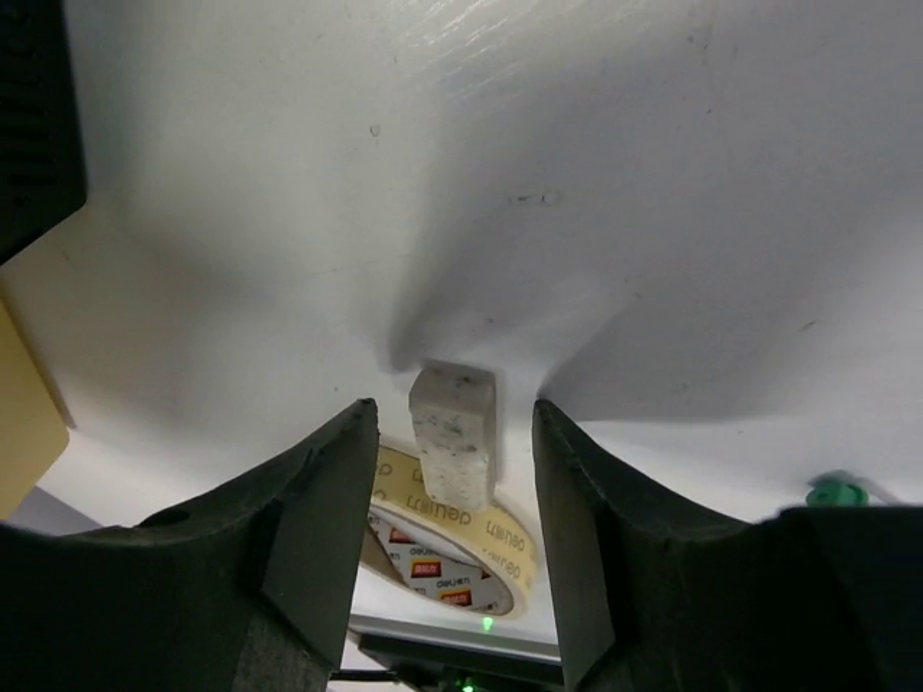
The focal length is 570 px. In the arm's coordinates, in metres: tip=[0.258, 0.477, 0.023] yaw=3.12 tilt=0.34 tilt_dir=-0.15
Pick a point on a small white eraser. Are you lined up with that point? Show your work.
Small white eraser: at (453, 397)
Spot straight below the gripper: (453, 413)
Error right in the picture ≈ 0.001 m
Error up in the picture ≈ 0.007 m
Picture right, in the arm's axes = (cos(yaw), sin(yaw)) = (cos(3.12), sin(3.12)) = (-1.000, 0.022)
Picture up, in the arm's axes = (-sin(yaw), cos(yaw)) = (-0.022, -1.000)
Move = error right · picture right + error up · picture up = 0.001 · (-1.000, 0.022) + 0.007 · (-0.022, -1.000) = (-0.001, -0.007) m
Target = tip + move = (0.258, 0.477) + (-0.001, -0.007) = (0.257, 0.470) m
Distance to move = √((-0.001)² + (-0.007)²) = 0.007 m
Lined up (within 0.02 m)? 0.007 < 0.02, so yes
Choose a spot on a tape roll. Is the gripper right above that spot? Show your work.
Tape roll: at (437, 555)
Spot straight below the gripper: (453, 413)
Error right in the picture ≈ -0.014 m
Error up in the picture ≈ -0.123 m
Picture right, in the arm's axes = (cos(yaw), sin(yaw)) = (cos(3.12), sin(3.12)) = (-1.000, 0.022)
Picture up, in the arm's axes = (-sin(yaw), cos(yaw)) = (-0.022, -1.000)
Move = error right · picture right + error up · picture up = -0.014 · (-1.000, 0.022) + (-0.123) · (-0.022, -1.000) = (0.017, 0.123) m
Target = tip + move = (0.258, 0.477) + (0.017, 0.123) = (0.275, 0.600) m
Distance to move = √(0.017² + 0.123²) = 0.124 m
Lined up (within 0.02 m)? 0.124 ≥ 0.02, so no
